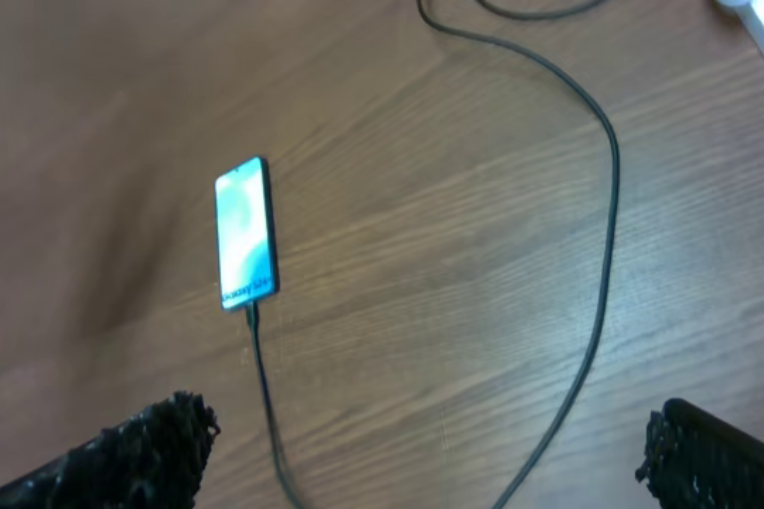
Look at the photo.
Q1. Is the phone within a radius of 30 cm around the gripper fingertips?
A1. No

